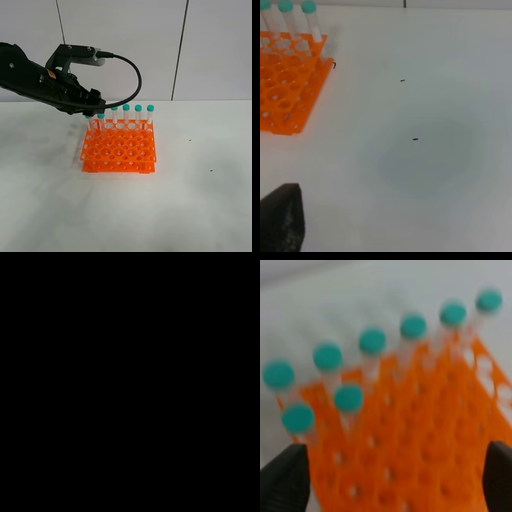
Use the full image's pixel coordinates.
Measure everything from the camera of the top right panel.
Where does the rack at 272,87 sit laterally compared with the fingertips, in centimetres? left 19.1
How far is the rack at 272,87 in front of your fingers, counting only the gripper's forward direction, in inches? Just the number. 13.6
